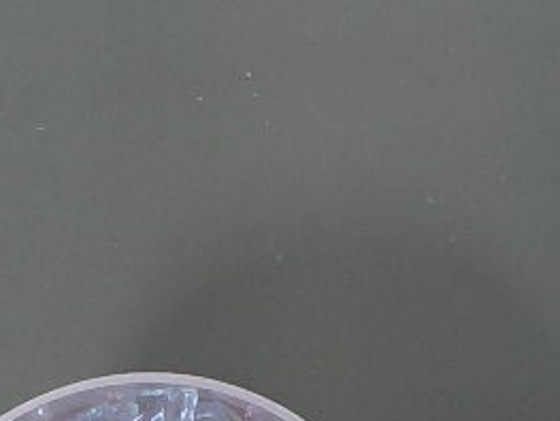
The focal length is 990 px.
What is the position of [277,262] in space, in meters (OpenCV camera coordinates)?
(-0.001, 0.024, 0.453)

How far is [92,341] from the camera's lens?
1.501ft

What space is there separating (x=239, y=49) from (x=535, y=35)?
0.139 meters

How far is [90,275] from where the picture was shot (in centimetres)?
46.0

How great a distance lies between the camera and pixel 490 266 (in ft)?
1.458

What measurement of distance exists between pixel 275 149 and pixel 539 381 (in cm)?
15.8

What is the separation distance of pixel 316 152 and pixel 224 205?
4.9cm

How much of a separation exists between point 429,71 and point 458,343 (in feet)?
0.412

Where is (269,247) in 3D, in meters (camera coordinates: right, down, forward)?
(-0.005, 0.017, 0.454)

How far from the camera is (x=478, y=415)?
17.28 inches

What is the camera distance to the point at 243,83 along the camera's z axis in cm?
46.2

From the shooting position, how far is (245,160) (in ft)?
1.504

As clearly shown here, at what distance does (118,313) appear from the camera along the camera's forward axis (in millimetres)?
458

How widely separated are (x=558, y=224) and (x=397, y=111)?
0.295ft

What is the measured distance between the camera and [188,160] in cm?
46.1

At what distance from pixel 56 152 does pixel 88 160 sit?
0.051ft

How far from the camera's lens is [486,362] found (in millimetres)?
441

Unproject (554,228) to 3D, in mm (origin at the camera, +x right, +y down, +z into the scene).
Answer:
(125, 8, 443)
